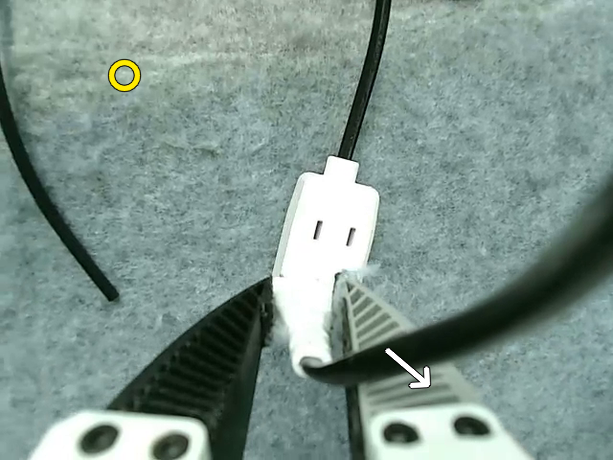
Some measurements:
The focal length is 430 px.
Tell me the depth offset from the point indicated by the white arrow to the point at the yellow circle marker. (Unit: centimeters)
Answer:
6.1
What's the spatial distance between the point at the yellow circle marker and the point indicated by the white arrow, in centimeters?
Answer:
13.3
